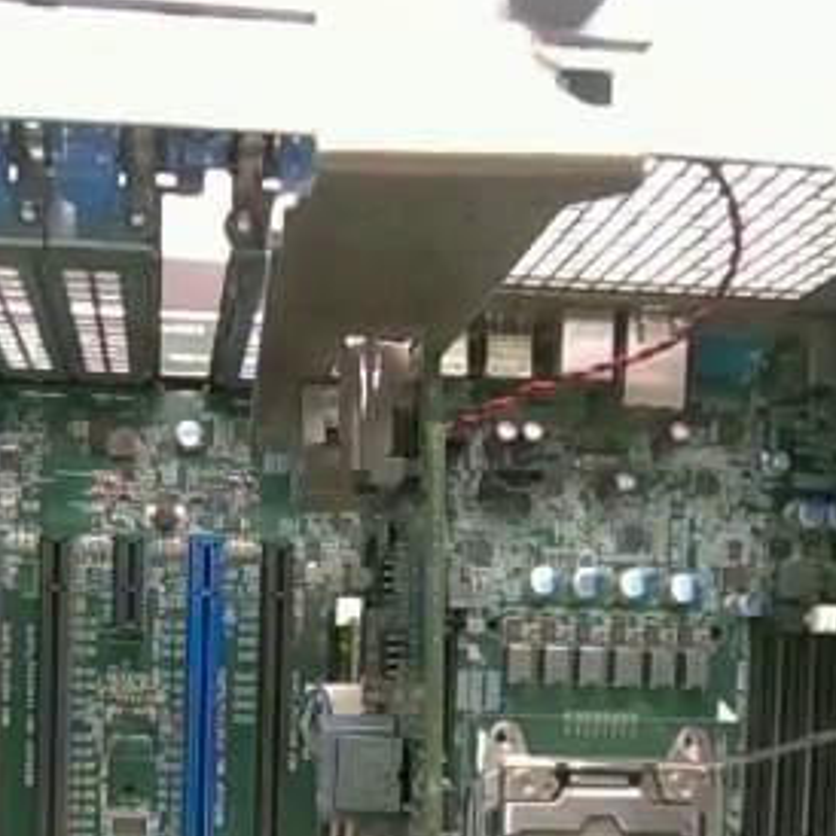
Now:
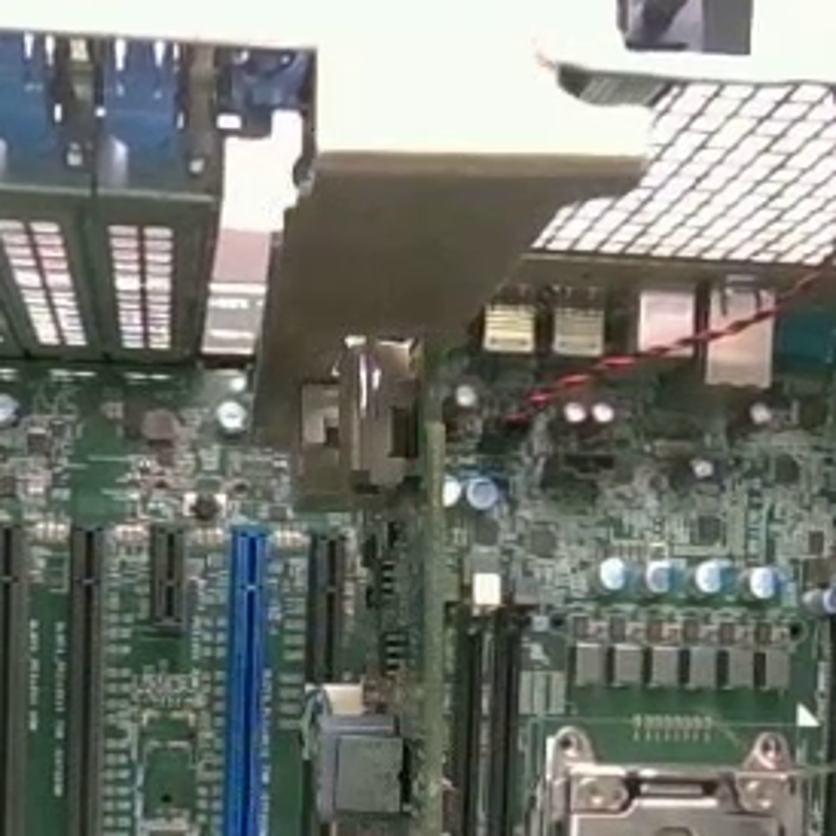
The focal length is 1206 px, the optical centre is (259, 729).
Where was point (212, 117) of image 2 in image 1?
[151, 175]
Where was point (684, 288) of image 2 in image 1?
[603, 316]
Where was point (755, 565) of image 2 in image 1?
[677, 572]
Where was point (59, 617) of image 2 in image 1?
[29, 621]
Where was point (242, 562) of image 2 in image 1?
[198, 569]
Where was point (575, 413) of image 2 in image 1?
[507, 431]
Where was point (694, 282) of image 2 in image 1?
[612, 311]
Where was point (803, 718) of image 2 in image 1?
[723, 714]
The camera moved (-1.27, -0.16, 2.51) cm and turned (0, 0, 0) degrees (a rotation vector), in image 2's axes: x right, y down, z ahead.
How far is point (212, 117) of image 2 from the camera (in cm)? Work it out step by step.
Match in image 1: (151, 175)
Lens distortion: small
Without the rotation = (151, 175) rotated by (0, 0, 0) degrees = (151, 175)
Parallax in x = 151 - 212 = -61 px
Pixels from centre = 151 - 259 = -108 px
Depth = (focal length * move right - pixels from centre * move ahead) / parallax = (1206 * (-1.27) - (-108) * 2.51) / (-61) = (-1531.62 - (-271.08)) / (-61) = -1260.54 / (-61) = 20.7 cm
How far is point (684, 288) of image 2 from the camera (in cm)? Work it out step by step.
Match in image 1: (603, 316)
Lens distortion: small
Without the rotation = (603, 316) rotated by (0, 0, 0) degrees = (603, 316)
Parallax in x = 603 - 684 = -81 px
Pixels from centre = 603 - 259 = 344 px
Depth = (focal length * move right - pixels from centre * move ahead) / parallax = (1206 * (-1.27) - 344 * 2.51) / (-81) = (-1531.62 - 863.44) / (-81) = -2395.06 / (-81) = 29.6 cm
